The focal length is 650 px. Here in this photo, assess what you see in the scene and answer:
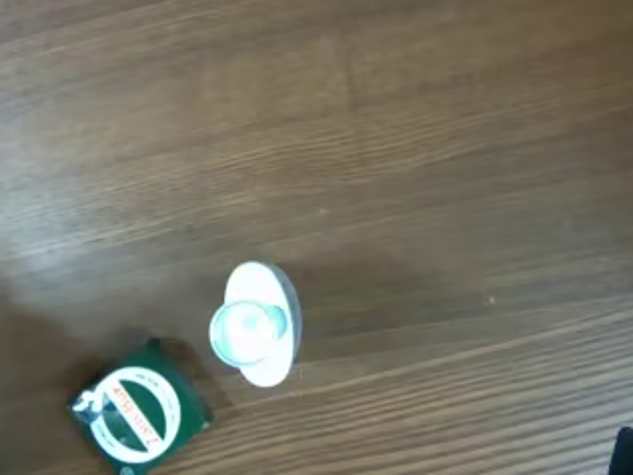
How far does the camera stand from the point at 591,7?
415 millimetres

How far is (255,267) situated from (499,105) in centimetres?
20.1

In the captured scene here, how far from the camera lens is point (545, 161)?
41.1 centimetres

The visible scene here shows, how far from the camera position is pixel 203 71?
0.425 meters

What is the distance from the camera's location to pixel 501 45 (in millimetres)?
416

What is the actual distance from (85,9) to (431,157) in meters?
0.252

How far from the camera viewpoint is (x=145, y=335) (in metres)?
0.418

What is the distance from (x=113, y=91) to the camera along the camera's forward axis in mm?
427

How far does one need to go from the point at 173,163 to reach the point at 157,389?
14.3 cm

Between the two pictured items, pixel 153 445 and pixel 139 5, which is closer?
pixel 153 445

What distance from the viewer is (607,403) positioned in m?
0.402

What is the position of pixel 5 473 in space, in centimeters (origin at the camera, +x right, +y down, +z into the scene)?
(-20.0, 15.1, 41.8)

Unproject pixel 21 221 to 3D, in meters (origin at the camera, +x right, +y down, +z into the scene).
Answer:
(-0.194, -0.011, 0.425)

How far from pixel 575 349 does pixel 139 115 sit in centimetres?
31.6

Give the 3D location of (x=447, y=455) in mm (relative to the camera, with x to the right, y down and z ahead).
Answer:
(81, 135, 405)

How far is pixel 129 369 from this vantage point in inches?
15.35

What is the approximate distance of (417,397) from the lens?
0.408 meters

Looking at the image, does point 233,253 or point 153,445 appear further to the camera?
point 233,253

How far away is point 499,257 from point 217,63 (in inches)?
8.72

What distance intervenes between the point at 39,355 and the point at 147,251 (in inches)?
3.82

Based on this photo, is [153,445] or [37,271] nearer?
[153,445]
